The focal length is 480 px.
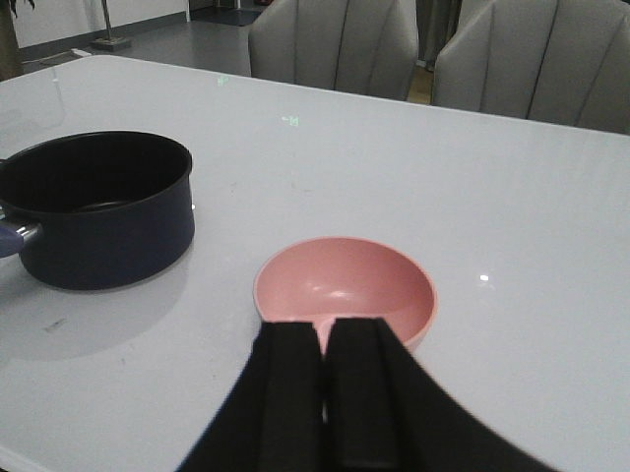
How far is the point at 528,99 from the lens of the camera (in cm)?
121.2

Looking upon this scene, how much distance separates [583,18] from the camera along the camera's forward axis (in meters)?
1.12

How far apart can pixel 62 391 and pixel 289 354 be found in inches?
12.11

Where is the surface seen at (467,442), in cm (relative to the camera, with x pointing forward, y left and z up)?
(7.6, -2.4, -3.4)

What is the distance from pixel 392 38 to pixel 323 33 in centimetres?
22.3

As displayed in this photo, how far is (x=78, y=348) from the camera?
37.6 centimetres

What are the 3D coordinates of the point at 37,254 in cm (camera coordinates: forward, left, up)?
(40.8, 22.9, -2.5)

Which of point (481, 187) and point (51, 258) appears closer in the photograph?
point (51, 258)

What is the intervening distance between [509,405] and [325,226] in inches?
10.14

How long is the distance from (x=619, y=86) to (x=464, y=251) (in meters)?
0.82

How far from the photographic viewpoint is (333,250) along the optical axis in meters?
0.41

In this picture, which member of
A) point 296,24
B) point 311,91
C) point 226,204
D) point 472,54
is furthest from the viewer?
point 296,24

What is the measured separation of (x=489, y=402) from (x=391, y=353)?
284 mm

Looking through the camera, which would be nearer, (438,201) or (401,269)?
(401,269)

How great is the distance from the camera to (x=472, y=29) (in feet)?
3.82

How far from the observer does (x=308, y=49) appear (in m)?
1.40

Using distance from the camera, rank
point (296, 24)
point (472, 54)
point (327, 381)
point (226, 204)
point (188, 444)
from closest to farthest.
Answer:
point (327, 381) < point (188, 444) < point (226, 204) < point (472, 54) < point (296, 24)

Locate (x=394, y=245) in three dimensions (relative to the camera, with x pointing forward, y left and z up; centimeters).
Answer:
(50.6, -8.6, -2.2)

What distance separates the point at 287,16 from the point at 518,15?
23.49 inches

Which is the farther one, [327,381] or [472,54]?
[472,54]

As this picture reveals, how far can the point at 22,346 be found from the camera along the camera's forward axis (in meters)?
0.38

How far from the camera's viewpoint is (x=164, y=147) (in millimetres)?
507

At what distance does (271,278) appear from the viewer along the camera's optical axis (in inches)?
14.69
